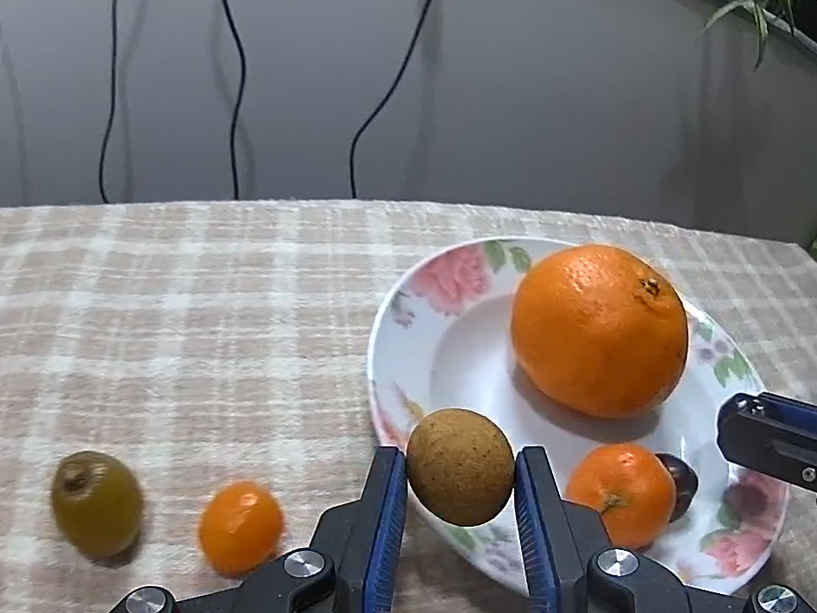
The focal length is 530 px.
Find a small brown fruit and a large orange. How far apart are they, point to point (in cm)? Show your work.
Small brown fruit: at (459, 451), depth ~ 11.0 cm
Large orange: at (598, 326), depth ~ 18.2 cm
Offset in the image plane ~ 5.5 cm
Depth offset = 18.2 - 11.0 = 7.2 cm
Total distance = sqrt(offset in the image plane**2 + depth offset**2) = sqrt(5.5**2 + 7.2**2) = 9.1 cm
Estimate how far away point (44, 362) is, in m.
0.17
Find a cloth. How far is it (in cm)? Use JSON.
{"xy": [195, 342], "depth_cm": 19.7}
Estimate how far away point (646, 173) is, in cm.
56.9
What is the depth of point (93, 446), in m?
0.15
